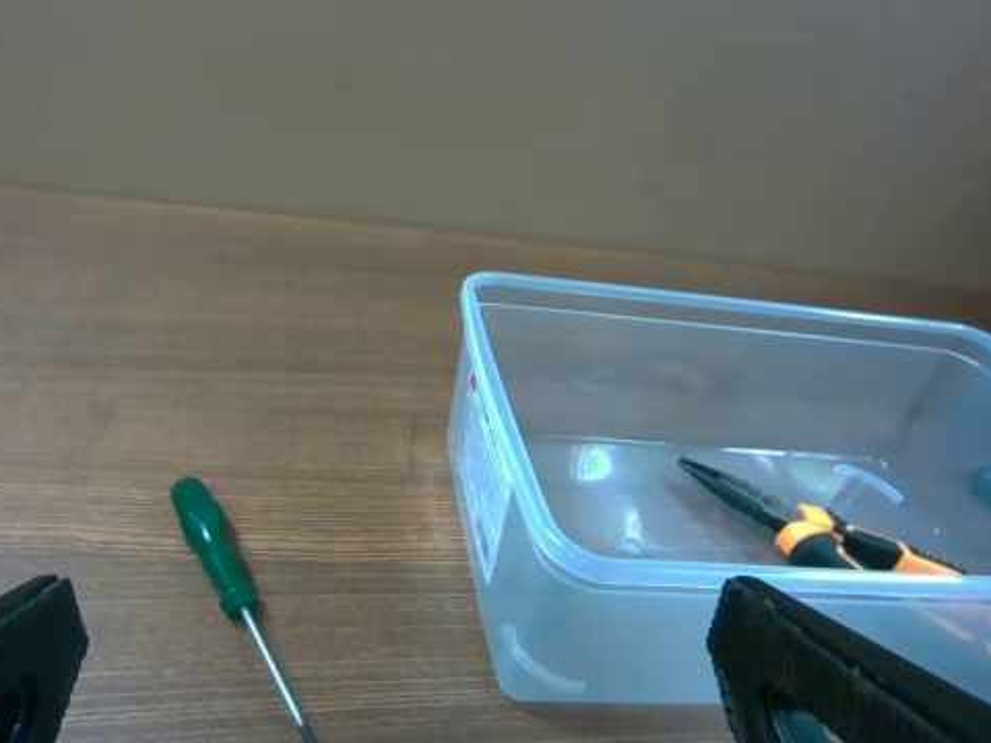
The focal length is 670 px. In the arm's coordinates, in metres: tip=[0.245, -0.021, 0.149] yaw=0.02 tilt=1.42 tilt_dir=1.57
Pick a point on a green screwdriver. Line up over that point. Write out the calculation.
Green screwdriver: at (205, 527)
Going straight down, the gripper lands: below the image
Error right in the image ≈ -0.061 m
Error up in the image ≈ 0.137 m
Image right, in the arm's axes = (cos(yaw), sin(yaw)) = (cos(0.02), sin(0.02)) = (1.000, 0.020)
Image up, in the arm's axes = (-sin(yaw), cos(yaw)) = (-0.020, 1.000)
Move = error right × image right + error up × image up = -0.061 × (1.000, 0.020) + 0.137 × (-0.020, 1.000) = (-0.064, 0.136) m
New position = tip + move = (0.245, -0.021) + (-0.064, 0.136) = (0.181, 0.115) m
Distance to move = √((-0.064)² + 0.136²) = 0.150 m
Lined up before the move (within 0.02 m)? 0.150 ≥ 0.02, so no
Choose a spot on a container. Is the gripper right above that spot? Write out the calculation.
Container: at (851, 409)
Going straight down, the gripper lands: below the image
Error right in the image ≈ 0.295 m
Error up in the image ≈ 0.259 m
Image right, in the arm's axes = (cos(yaw), sin(yaw)) = (cos(0.02), sin(0.02)) = (1.000, 0.020)
Image up, in the arm's axes = (-sin(yaw), cos(yaw)) = (-0.020, 1.000)
Move = error right × image right + error up × image up = 0.295 × (1.000, 0.020) + 0.259 × (-0.020, 1.000) = (0.290, 0.265) m
New position = tip + move = (0.245, -0.021) + (0.290, 0.265) = (0.535, 0.244) m
Distance to move = √(0.290² + 0.265²) = 0.393 m
Lined up (within 0.02 m)? 0.393 ≥ 0.02, so no
